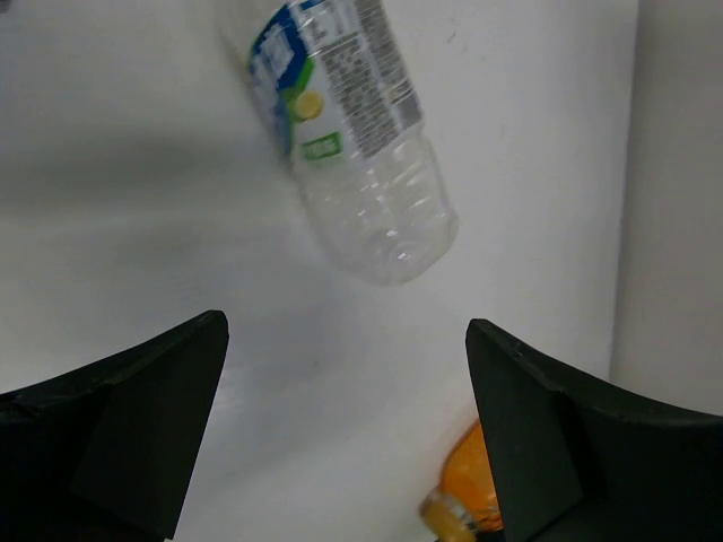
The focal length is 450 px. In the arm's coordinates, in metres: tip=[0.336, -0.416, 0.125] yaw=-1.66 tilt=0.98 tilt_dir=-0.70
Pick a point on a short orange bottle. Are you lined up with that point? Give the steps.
Short orange bottle: pixel (469, 498)
Where the gripper would land if lowered straight down: (220, 286)
Offset right in the image ≈ 0.175 m
Offset up in the image ≈ -0.177 m
Image right, in the arm's axes = (cos(yaw), sin(yaw)) = (cos(-1.66), sin(-1.66)) = (-0.089, -0.996)
Image up, in the arm's axes = (-sin(yaw), cos(yaw)) = (0.996, -0.089)
Move = offset right × image right + offset up × image up = 0.175 × (-0.089, -0.996) + (-0.177) × (0.996, -0.089) = (-0.192, -0.159) m
New position = tip + move = (0.336, -0.416) + (-0.192, -0.159) = (0.144, -0.575) m
Distance to move = √((-0.192)² + (-0.159)²) = 0.249 m
Lined up (within 0.02 m)? 0.249 ≥ 0.02, so no
